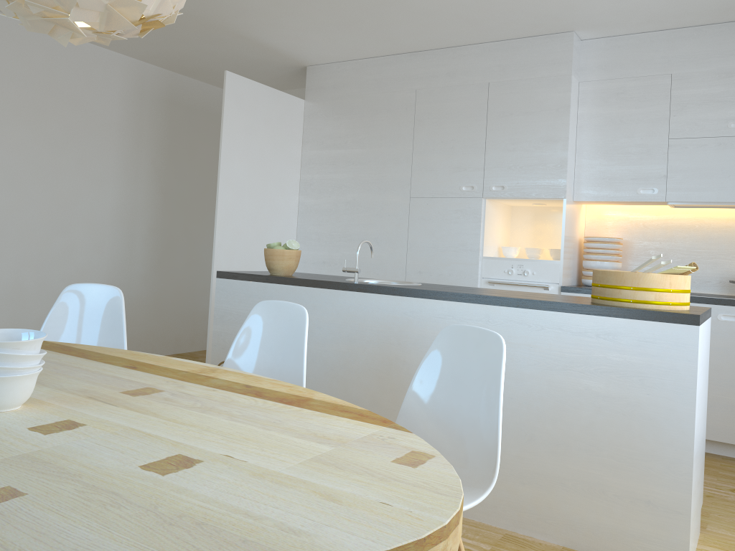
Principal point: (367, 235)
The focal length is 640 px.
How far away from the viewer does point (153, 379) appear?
173 cm

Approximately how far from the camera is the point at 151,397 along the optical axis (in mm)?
1529

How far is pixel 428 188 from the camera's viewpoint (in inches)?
193

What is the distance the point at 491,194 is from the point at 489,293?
1833 millimetres

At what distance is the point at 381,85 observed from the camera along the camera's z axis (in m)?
5.16

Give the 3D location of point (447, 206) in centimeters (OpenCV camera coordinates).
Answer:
(60, -22, 480)

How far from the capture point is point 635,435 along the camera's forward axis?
237cm

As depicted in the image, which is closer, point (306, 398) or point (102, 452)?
point (102, 452)

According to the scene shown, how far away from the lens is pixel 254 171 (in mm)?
5059

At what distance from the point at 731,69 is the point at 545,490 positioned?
301 centimetres

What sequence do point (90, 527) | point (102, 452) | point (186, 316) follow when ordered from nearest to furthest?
point (90, 527), point (102, 452), point (186, 316)

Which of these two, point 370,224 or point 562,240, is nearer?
point 562,240

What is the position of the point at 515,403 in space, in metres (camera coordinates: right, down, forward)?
(0.61, 0.69, 2.61)

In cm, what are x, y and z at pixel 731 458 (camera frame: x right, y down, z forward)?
(217, 133, 379)

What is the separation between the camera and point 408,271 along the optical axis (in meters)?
4.95

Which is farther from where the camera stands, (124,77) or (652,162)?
(124,77)

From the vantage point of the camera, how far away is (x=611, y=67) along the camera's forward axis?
4.41 m

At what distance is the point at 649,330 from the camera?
2361 millimetres

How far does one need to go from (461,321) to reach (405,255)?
7.29 feet

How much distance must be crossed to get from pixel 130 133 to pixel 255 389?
15.0ft

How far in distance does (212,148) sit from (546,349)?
4761 mm

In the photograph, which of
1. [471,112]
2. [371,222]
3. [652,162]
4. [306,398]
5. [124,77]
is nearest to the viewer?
[306,398]

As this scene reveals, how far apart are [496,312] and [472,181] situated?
2.16m
